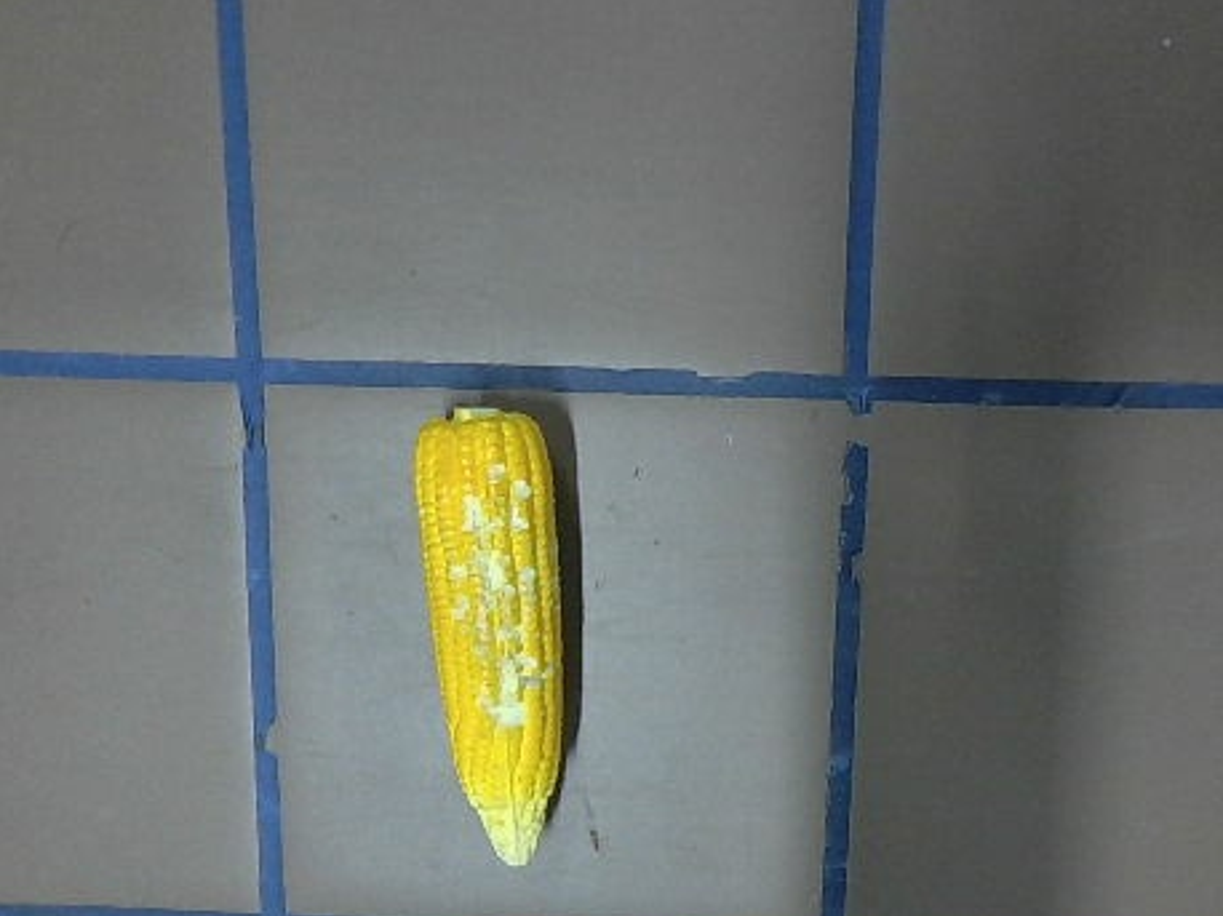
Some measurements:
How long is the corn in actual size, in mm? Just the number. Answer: 182
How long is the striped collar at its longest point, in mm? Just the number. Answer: Not in this picture.
